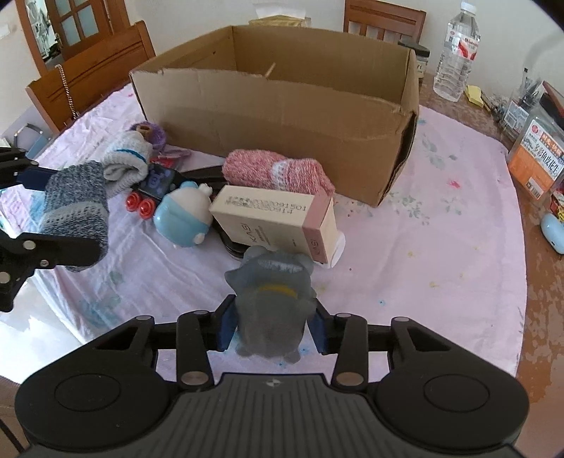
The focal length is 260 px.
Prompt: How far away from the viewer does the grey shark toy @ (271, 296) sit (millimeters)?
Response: 121 mm

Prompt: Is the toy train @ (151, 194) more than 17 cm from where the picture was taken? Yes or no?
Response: yes

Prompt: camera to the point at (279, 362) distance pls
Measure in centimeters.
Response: 16.3 cm

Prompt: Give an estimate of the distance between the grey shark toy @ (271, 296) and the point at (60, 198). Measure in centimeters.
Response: 14.6 cm

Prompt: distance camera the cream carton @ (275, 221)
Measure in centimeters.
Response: 15.3 cm

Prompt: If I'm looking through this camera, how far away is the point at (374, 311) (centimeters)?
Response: 17.8 cm

